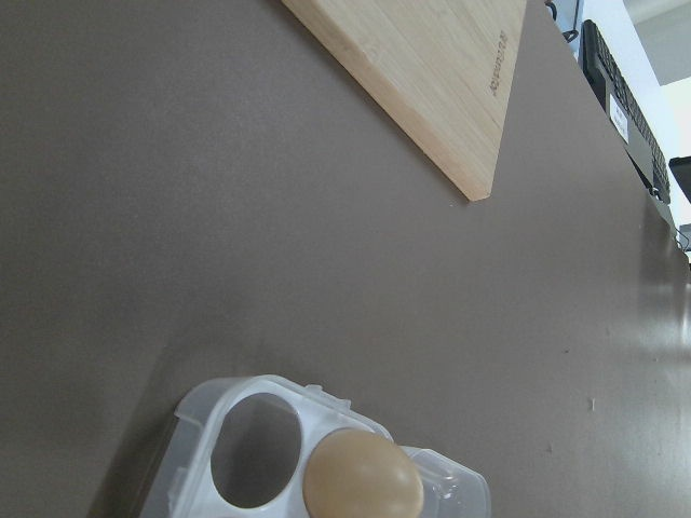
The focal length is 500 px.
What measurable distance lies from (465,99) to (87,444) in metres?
0.315

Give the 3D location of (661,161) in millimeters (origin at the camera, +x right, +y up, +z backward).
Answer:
(718, 229, -1140)

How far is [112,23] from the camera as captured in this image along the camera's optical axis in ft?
0.670

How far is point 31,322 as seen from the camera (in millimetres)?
171

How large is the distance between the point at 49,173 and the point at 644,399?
26.51 inches

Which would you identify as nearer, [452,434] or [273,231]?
[273,231]

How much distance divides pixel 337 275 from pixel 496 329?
0.170 metres

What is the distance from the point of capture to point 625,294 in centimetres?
61.7

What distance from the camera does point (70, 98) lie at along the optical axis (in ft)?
0.620

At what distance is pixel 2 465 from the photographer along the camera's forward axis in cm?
15.9

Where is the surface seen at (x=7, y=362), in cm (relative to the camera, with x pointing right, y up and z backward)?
(-11.1, -3.3, -16.4)

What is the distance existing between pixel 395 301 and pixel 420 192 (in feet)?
0.265

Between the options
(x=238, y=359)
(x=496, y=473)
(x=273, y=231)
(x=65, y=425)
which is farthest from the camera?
(x=496, y=473)

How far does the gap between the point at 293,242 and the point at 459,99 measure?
18.1 cm

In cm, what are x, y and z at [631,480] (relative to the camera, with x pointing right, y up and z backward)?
(31.4, -24.1, -55.0)

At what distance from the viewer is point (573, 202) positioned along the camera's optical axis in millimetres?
531

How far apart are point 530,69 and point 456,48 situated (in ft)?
0.568

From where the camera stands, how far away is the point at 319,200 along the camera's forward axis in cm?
27.3

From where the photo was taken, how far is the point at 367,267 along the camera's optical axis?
0.293 metres

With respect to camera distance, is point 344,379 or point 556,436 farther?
point 556,436

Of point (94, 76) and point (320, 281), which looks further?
point (320, 281)

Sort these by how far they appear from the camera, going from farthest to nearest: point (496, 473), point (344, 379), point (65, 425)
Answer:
point (496, 473) > point (344, 379) > point (65, 425)

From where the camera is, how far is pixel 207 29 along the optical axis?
236 millimetres
